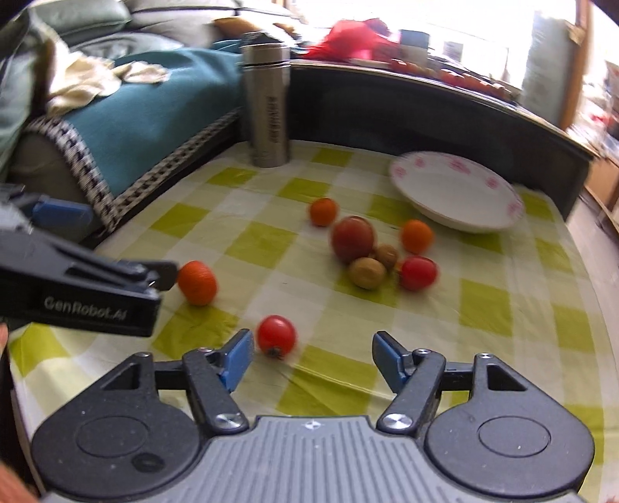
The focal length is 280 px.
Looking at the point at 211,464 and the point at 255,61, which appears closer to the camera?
the point at 211,464

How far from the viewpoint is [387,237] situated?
0.961ft

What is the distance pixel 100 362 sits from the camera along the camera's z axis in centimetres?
17.7

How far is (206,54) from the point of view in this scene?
39.7 cm

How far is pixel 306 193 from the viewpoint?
0.352 metres

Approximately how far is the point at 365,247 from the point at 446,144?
0.928 ft

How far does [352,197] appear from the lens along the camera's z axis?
34.7cm

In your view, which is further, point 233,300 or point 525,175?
point 525,175

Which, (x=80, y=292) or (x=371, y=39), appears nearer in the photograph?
(x=80, y=292)

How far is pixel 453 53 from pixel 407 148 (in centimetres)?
108.4

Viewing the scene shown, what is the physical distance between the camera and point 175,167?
36.7 cm

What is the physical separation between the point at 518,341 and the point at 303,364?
0.183 metres

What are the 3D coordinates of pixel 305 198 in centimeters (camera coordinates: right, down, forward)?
(-0.7, -8.5, 34.4)

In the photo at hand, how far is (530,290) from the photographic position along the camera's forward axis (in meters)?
0.233

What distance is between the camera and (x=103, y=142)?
238mm

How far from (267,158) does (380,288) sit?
0.872ft

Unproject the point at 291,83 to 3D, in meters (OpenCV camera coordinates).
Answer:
(-0.033, -0.301, 0.400)
